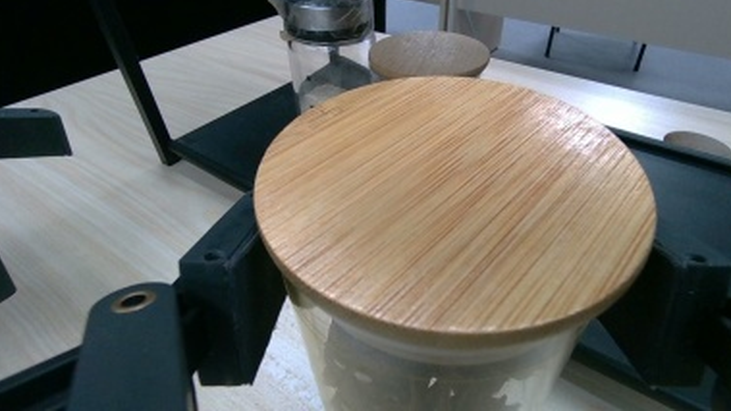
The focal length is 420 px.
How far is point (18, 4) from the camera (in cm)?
77.0
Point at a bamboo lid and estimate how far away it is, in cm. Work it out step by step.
Position in the image: (456, 203)
Edge pixels: (255, 212), (654, 212)
Span in the image = 654 − 255 = 399 px
True span ≈ 5.5 cm
Depth = focal length × true span ÷ span in the image = 420 × 5.5 ÷ 399 = 5.8 cm
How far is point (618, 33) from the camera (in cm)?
143.9
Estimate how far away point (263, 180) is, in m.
0.062
